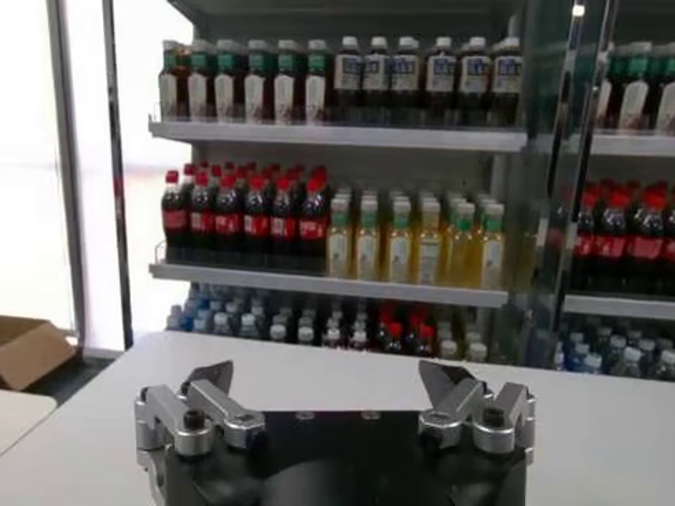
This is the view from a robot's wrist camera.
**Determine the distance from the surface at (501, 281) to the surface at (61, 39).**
Approximately 176.8 centimeters

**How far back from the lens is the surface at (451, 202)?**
Approximately 112.8 centimeters

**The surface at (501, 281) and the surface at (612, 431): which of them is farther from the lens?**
The surface at (501, 281)

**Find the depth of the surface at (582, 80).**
Approximately 88.6 centimeters

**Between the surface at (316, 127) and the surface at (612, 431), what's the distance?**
Approximately 81.6 centimeters

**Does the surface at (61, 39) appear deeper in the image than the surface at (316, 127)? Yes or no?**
Yes

